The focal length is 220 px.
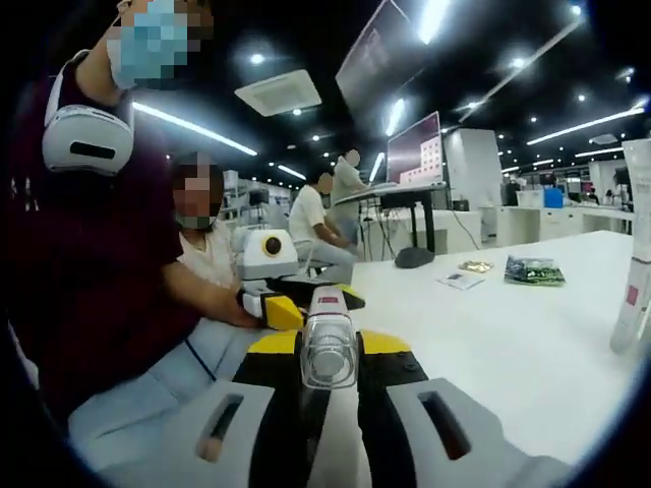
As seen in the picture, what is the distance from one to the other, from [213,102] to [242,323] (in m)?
3.356

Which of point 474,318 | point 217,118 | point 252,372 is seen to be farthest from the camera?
point 217,118

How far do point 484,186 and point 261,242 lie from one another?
4.859m

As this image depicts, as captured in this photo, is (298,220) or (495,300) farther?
(298,220)

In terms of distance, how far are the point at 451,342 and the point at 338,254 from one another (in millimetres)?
1478

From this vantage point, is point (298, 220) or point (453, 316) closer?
point (453, 316)

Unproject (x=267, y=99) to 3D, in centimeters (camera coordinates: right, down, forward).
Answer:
(-86.6, -192.7, 242.3)

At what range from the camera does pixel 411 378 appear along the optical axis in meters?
0.064

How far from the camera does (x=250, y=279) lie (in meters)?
0.245

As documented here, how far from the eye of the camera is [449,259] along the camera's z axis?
433 millimetres

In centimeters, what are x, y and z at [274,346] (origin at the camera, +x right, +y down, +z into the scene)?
(-2.6, 5.0, 9.0)

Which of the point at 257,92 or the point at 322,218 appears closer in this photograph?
the point at 322,218

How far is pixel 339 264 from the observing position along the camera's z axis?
161.7cm

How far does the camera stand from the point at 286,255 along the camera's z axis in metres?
0.271

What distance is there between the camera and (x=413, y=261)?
1.386 feet

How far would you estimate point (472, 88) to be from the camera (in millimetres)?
2320

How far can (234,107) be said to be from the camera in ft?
8.663

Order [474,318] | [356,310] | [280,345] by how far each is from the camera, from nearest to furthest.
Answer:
[280,345] → [474,318] → [356,310]

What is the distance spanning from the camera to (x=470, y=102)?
8.964ft

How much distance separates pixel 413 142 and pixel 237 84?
2.676 m

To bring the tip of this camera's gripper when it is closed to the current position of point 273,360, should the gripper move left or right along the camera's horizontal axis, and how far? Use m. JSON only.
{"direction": "left", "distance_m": 0.035}

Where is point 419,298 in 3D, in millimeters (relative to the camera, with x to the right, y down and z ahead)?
(126, 84, 275)

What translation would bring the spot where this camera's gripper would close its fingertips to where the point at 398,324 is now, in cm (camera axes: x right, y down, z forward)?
(6.5, 4.1, 9.0)

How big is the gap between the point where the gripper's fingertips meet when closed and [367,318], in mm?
126

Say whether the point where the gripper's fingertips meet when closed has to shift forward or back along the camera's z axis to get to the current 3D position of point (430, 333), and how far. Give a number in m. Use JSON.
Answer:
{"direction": "forward", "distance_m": 0.059}

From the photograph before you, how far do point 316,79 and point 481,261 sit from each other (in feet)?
9.601

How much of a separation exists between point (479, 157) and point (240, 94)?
15.202 feet
